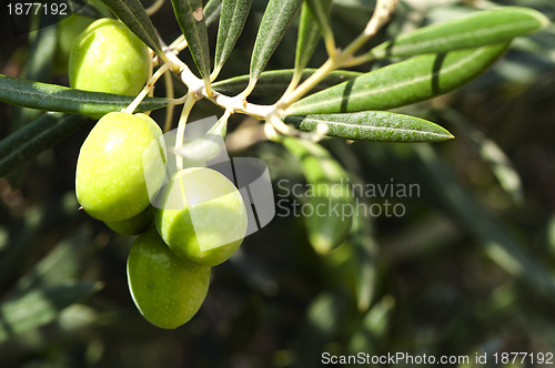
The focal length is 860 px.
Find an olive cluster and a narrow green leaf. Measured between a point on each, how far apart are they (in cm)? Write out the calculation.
Olive cluster: pixel (142, 183), depth ≈ 18.8 cm
Narrow green leaf: pixel (402, 83), depth ≈ 18.8 cm
Gap across the image ≈ 6.1 cm
Depth gap = 18.8 - 18.8 = 0.0 cm
Total distance = √(gap across the image² + depth gap²) = √(6.1² + 0.0²) = 6.1 cm
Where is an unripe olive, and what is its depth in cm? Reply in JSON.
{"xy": [120, 166], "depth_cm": 18.6}
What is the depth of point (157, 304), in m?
0.203
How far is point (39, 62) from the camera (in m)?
0.257
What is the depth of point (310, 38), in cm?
19.6
